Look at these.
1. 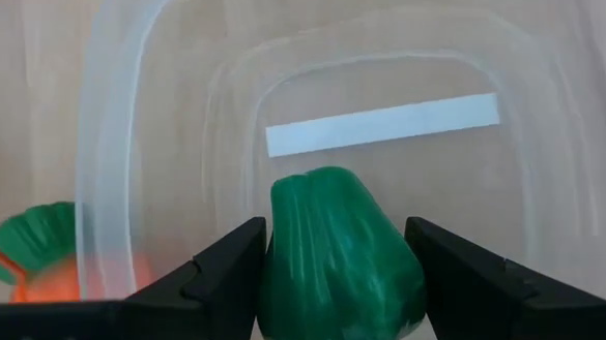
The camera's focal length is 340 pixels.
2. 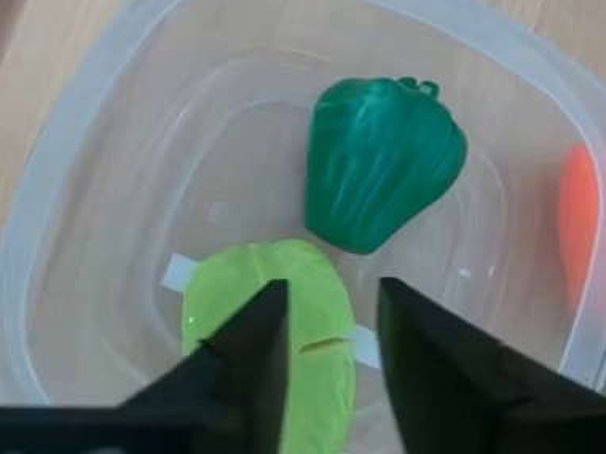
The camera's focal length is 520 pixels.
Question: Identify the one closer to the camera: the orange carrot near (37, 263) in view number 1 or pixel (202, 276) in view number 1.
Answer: Pixel (202, 276) in view number 1.

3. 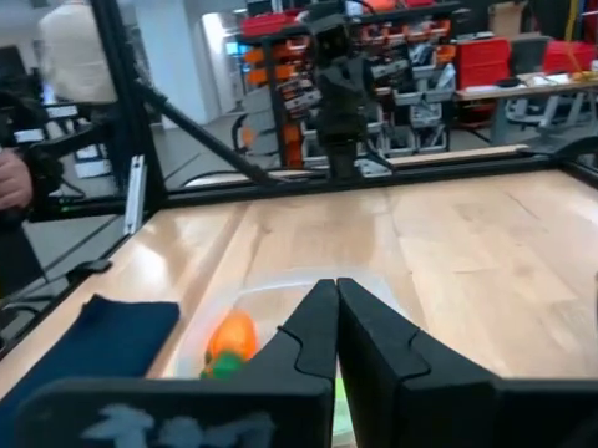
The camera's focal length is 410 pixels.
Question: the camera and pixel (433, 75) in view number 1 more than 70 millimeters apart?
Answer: Yes.

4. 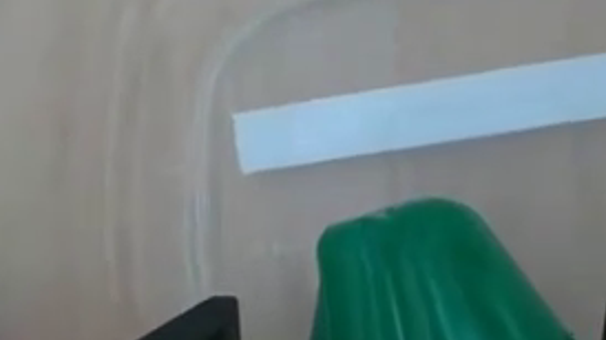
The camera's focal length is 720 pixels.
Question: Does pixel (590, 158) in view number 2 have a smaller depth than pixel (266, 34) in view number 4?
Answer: No.

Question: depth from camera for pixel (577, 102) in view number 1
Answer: 121 millimeters.

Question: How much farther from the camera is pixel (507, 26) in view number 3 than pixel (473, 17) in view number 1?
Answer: 3513 millimeters.

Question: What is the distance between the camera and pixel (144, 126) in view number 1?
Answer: 145 millimeters.

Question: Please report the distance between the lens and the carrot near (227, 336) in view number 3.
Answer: 321 millimeters.

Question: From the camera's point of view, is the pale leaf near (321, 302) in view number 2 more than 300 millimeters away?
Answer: No.

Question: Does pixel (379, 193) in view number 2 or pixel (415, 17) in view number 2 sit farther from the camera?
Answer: Pixel (415, 17) in view number 2.

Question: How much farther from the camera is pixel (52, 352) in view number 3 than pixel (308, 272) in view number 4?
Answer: 236 millimeters.

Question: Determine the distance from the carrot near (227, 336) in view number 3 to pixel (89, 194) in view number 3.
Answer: 629 millimeters.

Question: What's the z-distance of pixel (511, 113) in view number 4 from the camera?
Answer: 135 millimeters.

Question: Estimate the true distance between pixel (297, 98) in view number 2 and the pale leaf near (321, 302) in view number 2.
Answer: 85 millimeters.

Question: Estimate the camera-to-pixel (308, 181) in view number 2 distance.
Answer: 158 millimeters.

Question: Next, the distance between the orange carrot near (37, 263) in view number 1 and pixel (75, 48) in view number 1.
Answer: 98 millimeters.

